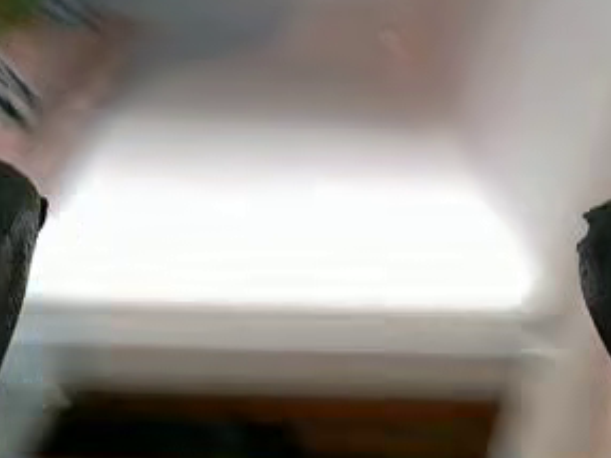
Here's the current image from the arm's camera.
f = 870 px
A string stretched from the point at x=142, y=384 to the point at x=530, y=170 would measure 13.9 cm.
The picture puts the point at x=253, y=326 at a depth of 26.6 cm.
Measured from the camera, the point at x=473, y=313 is 27.4 cm away.
